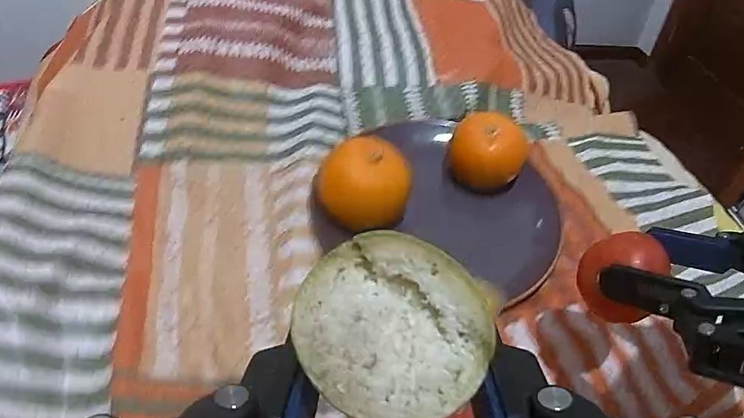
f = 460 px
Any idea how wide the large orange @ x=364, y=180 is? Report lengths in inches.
2.5
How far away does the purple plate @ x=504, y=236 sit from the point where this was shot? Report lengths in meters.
0.344
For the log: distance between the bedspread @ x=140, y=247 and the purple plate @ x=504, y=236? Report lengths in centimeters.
27.5
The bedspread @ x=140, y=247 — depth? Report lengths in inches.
11.7
